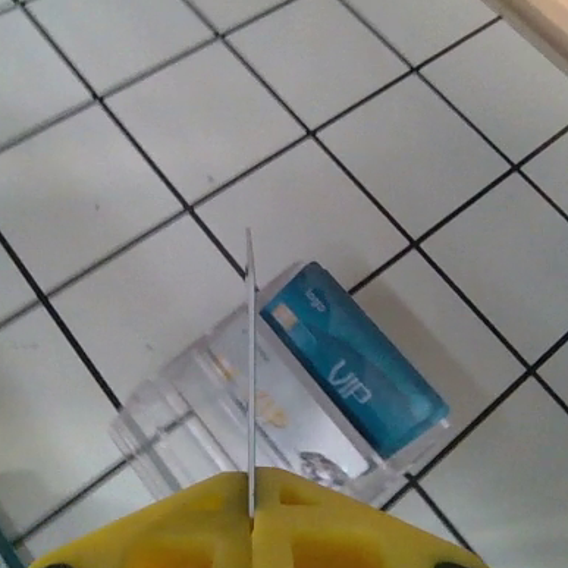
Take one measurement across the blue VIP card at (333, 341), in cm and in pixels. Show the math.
Actual span ~ 8.8 cm
Endpoints: (284, 286), (418, 435)
Apparent span = sqrt((418 - 284)**2 + (435 - 286)**2) = 200 px
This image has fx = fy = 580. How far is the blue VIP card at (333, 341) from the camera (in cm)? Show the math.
Depth = focal length * actual span / apparent span = 580 * 8.8 / 200 = 25.5 cm
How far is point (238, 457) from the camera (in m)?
0.275
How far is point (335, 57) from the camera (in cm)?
40.9
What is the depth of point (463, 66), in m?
0.418
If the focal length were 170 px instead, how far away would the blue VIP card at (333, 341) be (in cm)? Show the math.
Depth = focal length * actual span / apparent span = 170 * 8.8 / 200 = 7.5 cm
